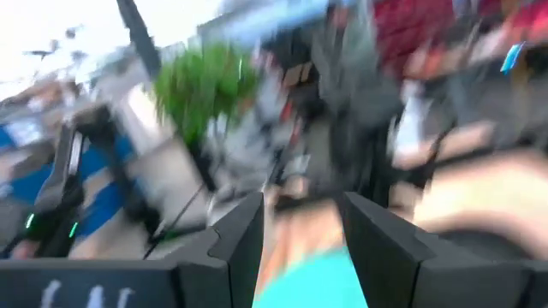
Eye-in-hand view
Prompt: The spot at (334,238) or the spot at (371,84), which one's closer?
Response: The spot at (371,84) is closer.

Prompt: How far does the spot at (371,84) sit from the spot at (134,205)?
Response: Best guess: 2.631 m.

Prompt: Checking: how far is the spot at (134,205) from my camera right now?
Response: It's 2.502 m away.

